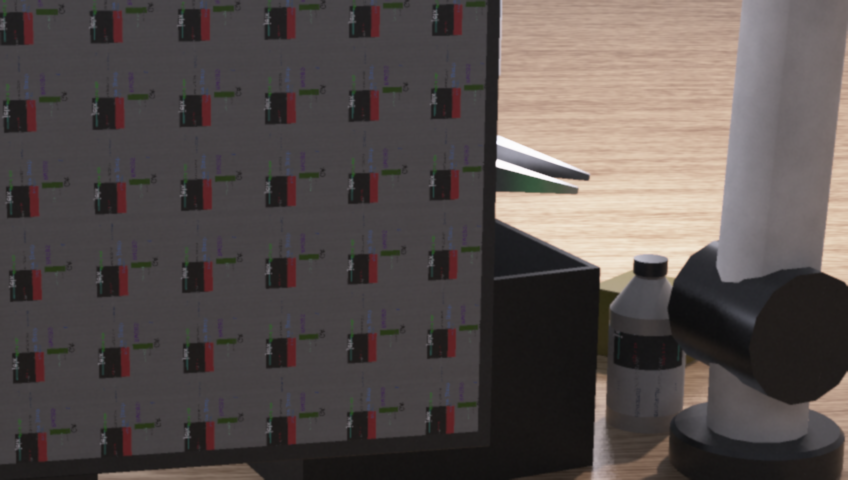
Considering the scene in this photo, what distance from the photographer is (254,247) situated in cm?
132.3

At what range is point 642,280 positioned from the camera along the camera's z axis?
175.3 cm

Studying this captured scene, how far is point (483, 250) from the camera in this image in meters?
1.362

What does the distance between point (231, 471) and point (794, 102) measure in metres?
0.540

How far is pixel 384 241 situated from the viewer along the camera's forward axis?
1.344 metres

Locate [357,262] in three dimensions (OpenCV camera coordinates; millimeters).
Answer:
(-44, 15, 1343)

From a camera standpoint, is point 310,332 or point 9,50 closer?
point 9,50

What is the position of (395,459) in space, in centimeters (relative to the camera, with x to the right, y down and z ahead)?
(-2.2, 17.2, 160.0)

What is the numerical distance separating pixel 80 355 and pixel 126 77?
0.602ft

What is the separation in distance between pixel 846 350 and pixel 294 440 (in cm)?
50.4

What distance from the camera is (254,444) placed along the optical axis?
135.7 centimetres

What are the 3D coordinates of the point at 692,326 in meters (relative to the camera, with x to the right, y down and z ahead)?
(0.219, 0.070, 1.660)

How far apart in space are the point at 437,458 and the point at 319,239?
343 millimetres

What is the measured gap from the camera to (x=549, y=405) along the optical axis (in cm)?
165.3

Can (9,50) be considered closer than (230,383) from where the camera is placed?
Yes

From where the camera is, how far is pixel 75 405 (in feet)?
4.334

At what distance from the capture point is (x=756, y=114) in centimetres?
159.2

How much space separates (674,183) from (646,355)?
39.40 inches

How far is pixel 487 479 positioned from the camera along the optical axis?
1643mm

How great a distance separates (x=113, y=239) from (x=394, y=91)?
20.4 centimetres
